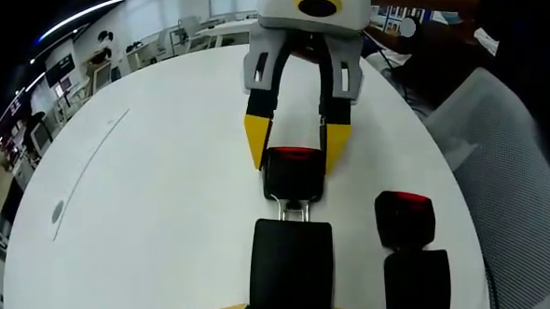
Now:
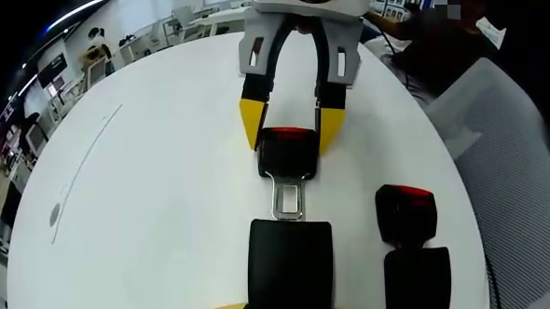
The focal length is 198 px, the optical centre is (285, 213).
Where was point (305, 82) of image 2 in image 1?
[308, 97]
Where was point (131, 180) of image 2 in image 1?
[138, 183]
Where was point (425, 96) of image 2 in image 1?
[424, 109]
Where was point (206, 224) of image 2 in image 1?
[211, 227]
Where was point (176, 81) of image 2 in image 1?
[183, 91]
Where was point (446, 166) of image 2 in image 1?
[445, 176]
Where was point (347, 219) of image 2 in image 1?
[347, 224]
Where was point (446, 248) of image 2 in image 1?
[444, 251]
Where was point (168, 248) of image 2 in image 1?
[172, 250]
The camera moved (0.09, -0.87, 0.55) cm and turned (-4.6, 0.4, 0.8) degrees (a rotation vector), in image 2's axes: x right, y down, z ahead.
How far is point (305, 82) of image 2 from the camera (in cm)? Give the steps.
In image 1: (308, 97)
Lens distortion: too large to triangulate
Estimated depth ≈ 24.6 cm
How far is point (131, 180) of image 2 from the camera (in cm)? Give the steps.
In image 1: (138, 183)
Lens distortion: too large to triangulate
Estimated depth ≈ 16.7 cm
